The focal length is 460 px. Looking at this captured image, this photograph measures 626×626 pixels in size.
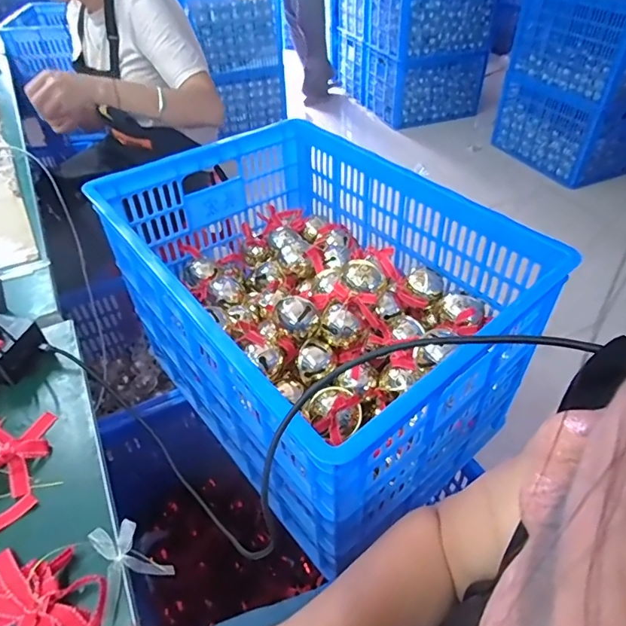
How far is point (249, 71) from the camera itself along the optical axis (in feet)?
8.421

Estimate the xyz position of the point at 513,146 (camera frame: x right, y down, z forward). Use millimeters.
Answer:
(1125, -931, 2540)

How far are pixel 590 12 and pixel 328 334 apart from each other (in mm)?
2160

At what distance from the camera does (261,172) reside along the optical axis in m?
0.991

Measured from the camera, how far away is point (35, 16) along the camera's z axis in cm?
194.6

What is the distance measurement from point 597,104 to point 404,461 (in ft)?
7.093

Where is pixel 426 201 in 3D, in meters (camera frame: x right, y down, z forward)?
(0.195, -0.189, 0.777)

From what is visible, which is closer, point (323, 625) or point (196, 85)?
point (323, 625)

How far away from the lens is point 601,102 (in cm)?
200.3

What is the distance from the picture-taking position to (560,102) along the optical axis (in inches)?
84.13

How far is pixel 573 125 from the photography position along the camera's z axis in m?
2.159

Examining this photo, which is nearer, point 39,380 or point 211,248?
point 39,380

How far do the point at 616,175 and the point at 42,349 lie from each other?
2664 mm

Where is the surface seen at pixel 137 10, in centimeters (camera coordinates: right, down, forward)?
(-37.1, -64.5, 100.7)

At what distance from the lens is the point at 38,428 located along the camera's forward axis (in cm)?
52.0

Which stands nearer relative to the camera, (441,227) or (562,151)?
(441,227)

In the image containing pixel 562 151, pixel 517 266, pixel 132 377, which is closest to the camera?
pixel 517 266

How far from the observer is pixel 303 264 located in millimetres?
902

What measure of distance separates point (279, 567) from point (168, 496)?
298 millimetres

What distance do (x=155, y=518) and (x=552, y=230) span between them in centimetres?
243.9

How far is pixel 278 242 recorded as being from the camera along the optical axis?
976 millimetres

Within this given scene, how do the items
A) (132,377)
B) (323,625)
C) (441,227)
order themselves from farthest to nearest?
(132,377) → (441,227) → (323,625)

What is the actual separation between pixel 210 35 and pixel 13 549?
2534 millimetres
